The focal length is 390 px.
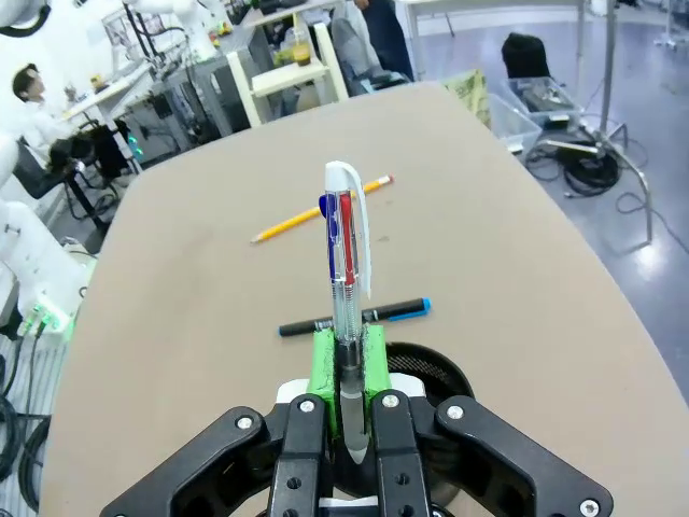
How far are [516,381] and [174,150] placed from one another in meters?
3.21

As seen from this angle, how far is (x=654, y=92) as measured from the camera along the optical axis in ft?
6.75

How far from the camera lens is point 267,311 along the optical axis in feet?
1.19

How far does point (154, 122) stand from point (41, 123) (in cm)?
92.1

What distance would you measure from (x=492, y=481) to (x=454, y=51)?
3.60m

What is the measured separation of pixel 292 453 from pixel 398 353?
0.417 ft

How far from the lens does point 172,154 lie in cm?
293.4

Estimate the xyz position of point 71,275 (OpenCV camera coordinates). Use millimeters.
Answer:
(-518, 17, 612)

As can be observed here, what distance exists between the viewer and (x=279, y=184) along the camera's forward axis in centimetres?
50.9

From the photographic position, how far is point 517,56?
2.10 metres

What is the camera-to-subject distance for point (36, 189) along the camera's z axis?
1.66 meters

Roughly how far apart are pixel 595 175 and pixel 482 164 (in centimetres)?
158.3

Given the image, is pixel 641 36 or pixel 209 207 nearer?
pixel 209 207

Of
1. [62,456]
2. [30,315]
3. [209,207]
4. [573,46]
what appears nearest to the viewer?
[62,456]

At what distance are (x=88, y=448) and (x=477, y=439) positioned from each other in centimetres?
38.1

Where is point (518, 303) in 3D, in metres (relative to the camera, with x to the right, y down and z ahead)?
(0.146, 0.031, 0.306)

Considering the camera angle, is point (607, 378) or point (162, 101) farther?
point (162, 101)

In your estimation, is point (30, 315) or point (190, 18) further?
point (190, 18)

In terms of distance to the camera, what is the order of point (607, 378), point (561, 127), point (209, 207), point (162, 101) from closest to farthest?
point (607, 378) < point (209, 207) < point (561, 127) < point (162, 101)

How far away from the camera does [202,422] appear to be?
297 mm

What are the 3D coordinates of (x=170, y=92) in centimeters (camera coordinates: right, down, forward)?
(-110.4, -110.0, 213.1)

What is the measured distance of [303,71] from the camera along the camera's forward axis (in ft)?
4.88

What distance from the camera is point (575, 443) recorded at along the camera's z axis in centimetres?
21.8
